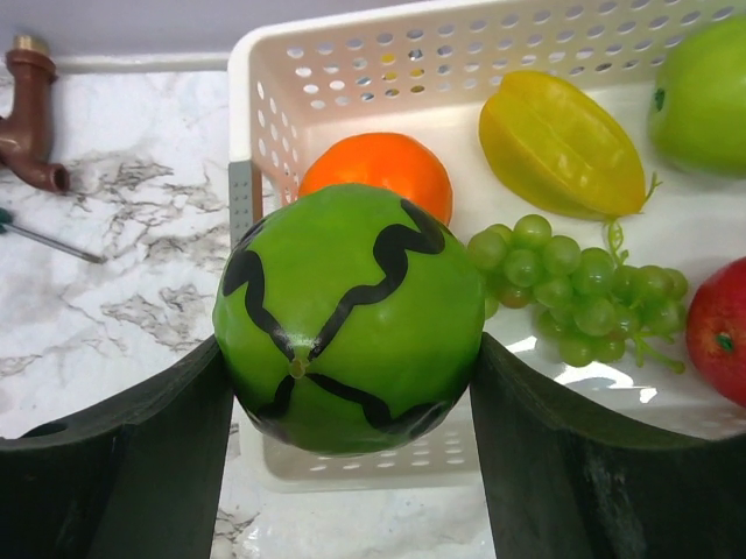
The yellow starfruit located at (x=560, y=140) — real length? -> ~9.9cm
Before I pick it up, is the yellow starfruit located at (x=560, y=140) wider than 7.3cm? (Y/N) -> N
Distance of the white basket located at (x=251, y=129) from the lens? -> ~20.9cm
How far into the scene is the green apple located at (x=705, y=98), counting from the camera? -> ~20.6cm
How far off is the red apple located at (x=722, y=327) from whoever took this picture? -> ~20.3cm
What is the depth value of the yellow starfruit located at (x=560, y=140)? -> ~22.3cm
